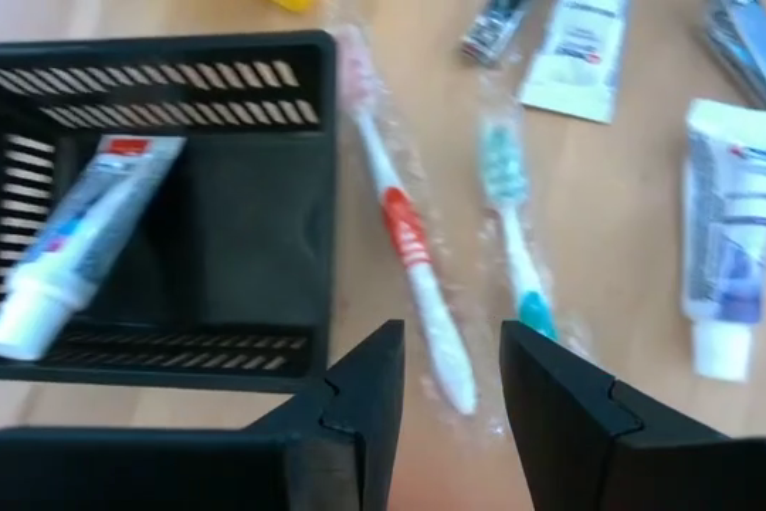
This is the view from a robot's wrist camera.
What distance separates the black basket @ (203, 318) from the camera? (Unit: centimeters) 19.6
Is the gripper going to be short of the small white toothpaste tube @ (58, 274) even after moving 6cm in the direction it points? no
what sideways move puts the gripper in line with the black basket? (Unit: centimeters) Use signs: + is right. -9.8
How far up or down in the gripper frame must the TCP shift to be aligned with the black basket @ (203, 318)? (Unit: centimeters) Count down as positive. 3.5
